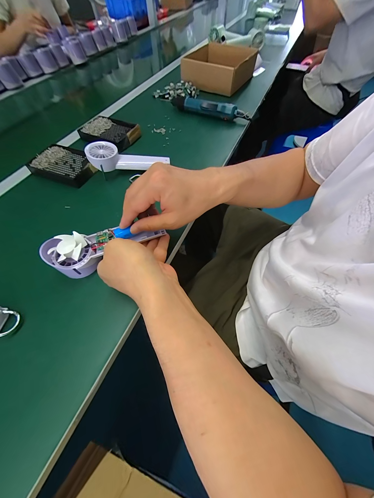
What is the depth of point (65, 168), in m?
0.399
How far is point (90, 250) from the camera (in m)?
0.263
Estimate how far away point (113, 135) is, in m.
0.462
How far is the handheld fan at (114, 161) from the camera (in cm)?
40.4
